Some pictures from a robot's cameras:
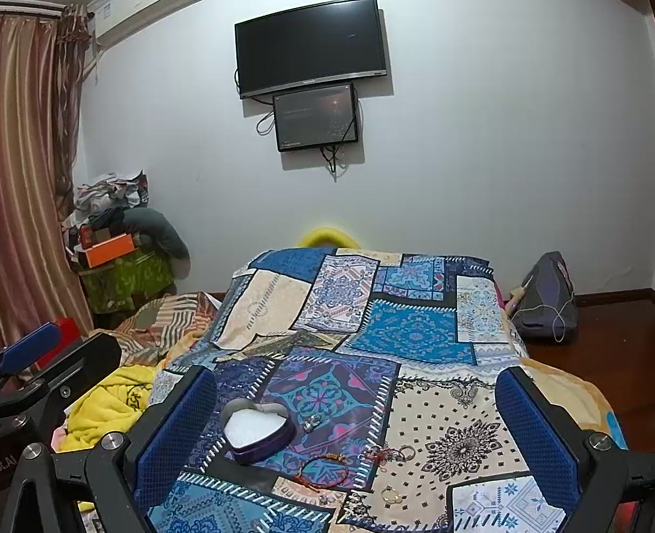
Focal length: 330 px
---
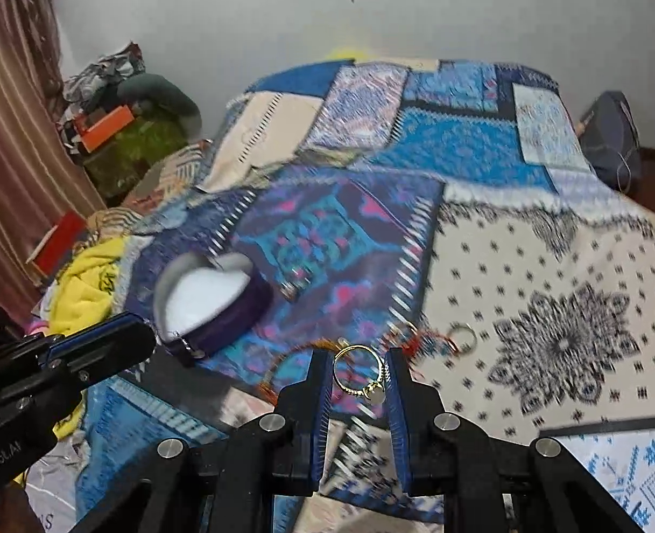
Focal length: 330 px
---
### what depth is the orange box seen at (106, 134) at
About 48.7 inches

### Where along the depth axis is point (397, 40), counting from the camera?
About 45.0 inches

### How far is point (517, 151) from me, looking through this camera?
About 17.9 inches

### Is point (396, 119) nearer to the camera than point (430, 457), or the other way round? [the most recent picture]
Point (430, 457)

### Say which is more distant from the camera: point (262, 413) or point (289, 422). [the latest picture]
Point (262, 413)

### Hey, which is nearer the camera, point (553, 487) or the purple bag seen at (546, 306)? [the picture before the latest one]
Point (553, 487)

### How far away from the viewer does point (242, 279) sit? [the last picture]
About 10.6 inches

